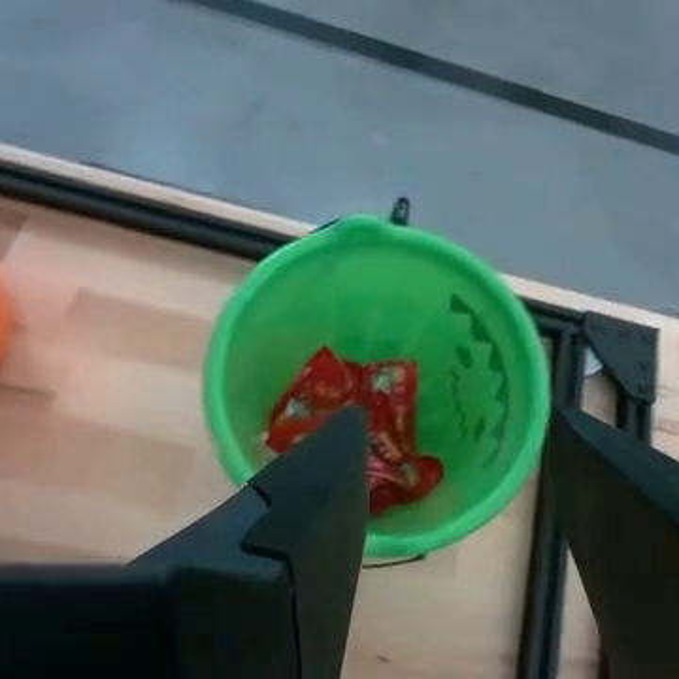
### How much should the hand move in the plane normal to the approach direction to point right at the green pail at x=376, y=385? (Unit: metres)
0.040 m left, then 0.121 m down.

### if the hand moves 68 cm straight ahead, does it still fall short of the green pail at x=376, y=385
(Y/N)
N.

